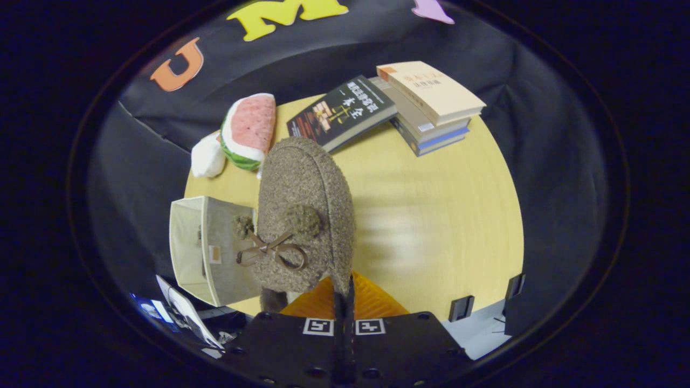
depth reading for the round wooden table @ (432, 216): 0.332 m.
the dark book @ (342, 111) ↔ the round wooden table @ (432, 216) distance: 0.327 m.
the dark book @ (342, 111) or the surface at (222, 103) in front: The dark book @ (342, 111).
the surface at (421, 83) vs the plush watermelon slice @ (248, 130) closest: The surface at (421, 83).
